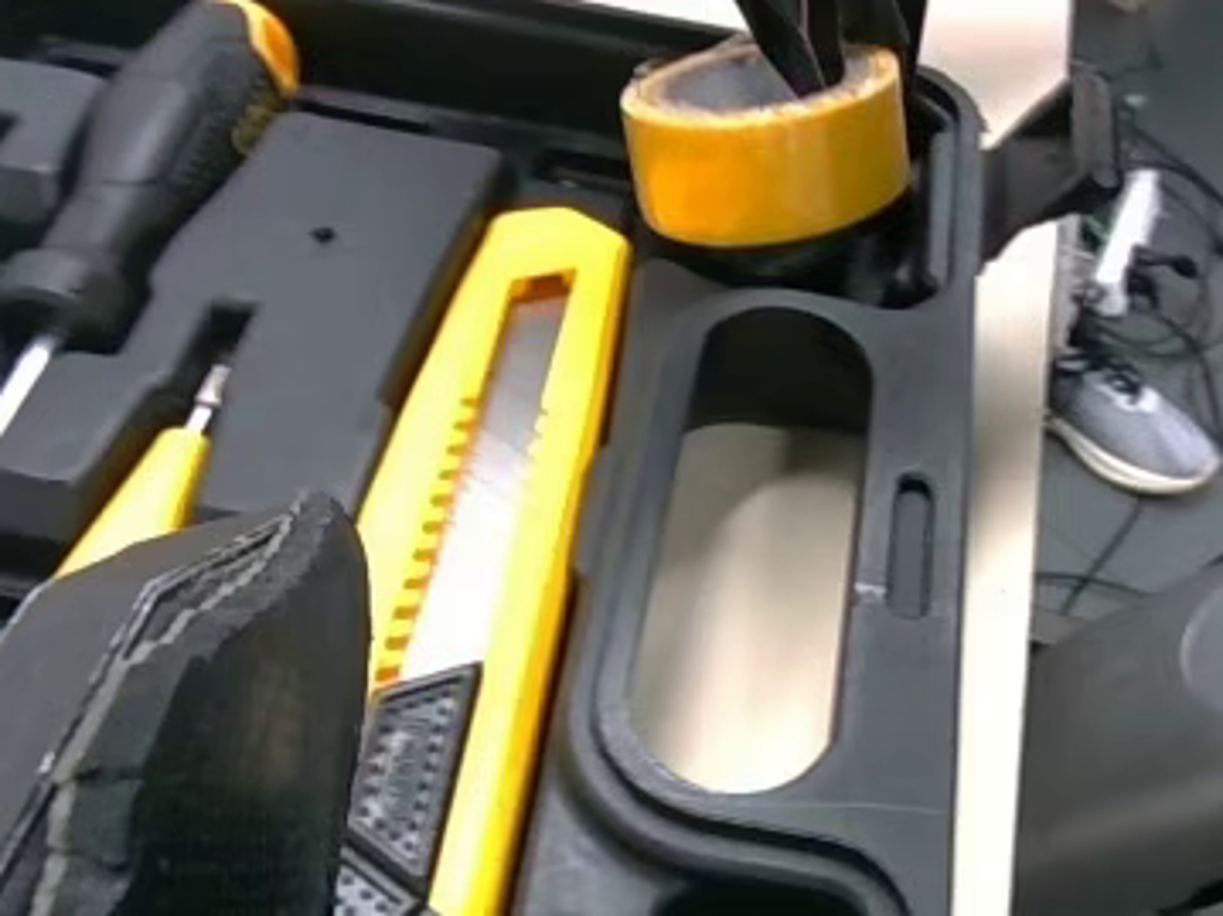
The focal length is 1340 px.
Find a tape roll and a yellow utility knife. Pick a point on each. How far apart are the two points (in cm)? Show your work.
Tape roll: at (744, 158), depth ≈ 19.9 cm
Yellow utility knife: at (471, 505), depth ≈ 18.9 cm
Offset across the image ≈ 6.5 cm
Depth offset = 19.9 - 18.9 = 1.0 cm
Distance = sqrt(offset across the image^2 + depth offset^2) = sqrt(6.5^2 + 1.0^2) = 6.6 cm
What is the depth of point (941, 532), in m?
0.18
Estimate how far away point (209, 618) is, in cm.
7.1
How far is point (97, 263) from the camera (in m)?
0.20
